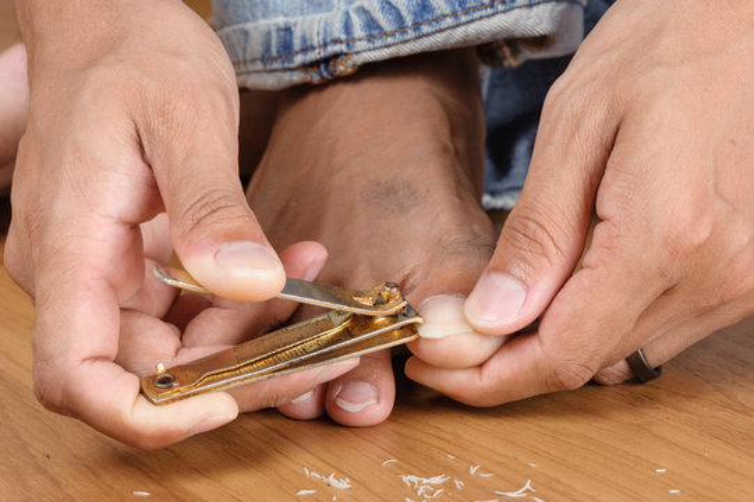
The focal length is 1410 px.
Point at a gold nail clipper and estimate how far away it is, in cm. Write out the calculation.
Pixel: (291, 342)
Edges: (141, 381), (411, 308)
Apparent size = sqrt((411 - 141)^2 + (381 - 308)^2) = 280 px
Physical size: about 7.3 cm
Depth = focal length * physical size / apparent size = 1410 * 7.3 / 280 = 36.8 cm
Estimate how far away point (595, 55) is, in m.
0.387
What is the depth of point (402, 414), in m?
0.396
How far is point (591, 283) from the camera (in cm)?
36.7
